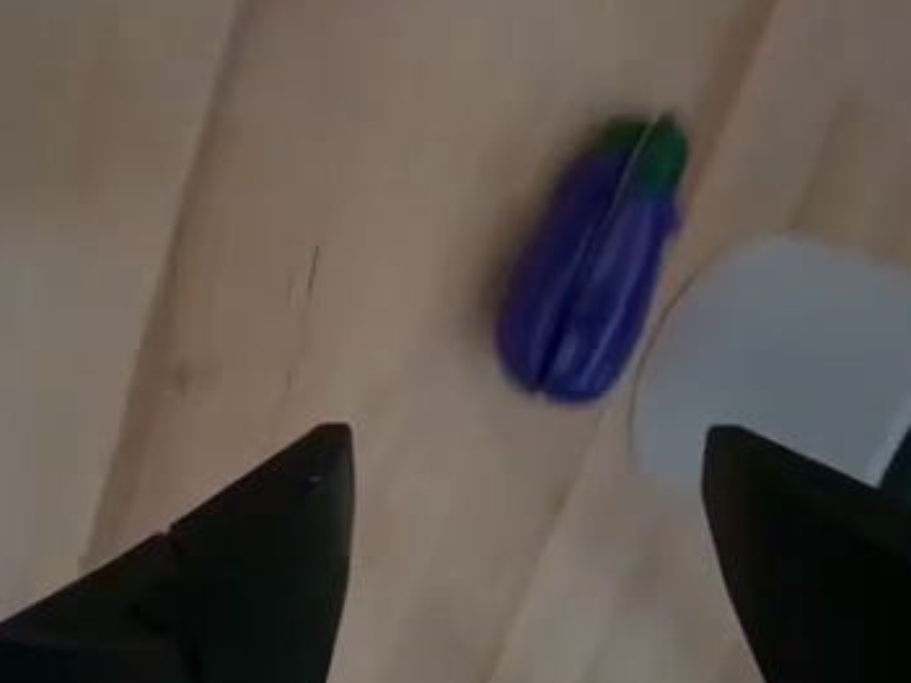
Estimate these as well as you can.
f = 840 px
Planning a pinch grasp on the purple eggplant: how wide is it?
The estimated width of the purple eggplant is 3.1 centimeters.

How long is the purple eggplant at its longest point?
Lengthwise, the purple eggplant comes in at around 7.1 centimeters.

Distance from the white pot at pixel (826, 358) to the purple eggplant at pixel (593, 278)?
Measured in 3D, the distance from the purple eggplant to the white pot is 7.1 centimeters.

